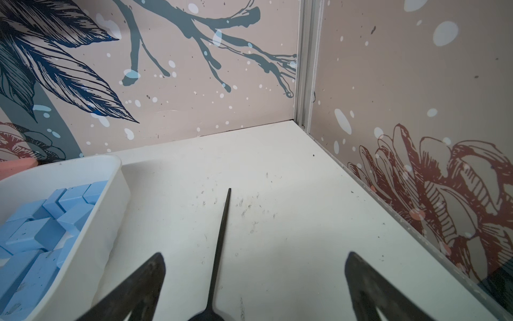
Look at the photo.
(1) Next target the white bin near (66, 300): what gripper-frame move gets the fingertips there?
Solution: 6.1 inches to the left, 3.0 inches down, 0.8 inches forward
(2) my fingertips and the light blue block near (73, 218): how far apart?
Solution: About 10.9 inches
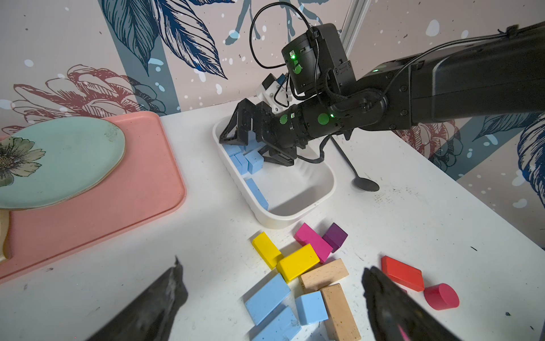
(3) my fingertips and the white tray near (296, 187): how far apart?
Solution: About 12.1 inches
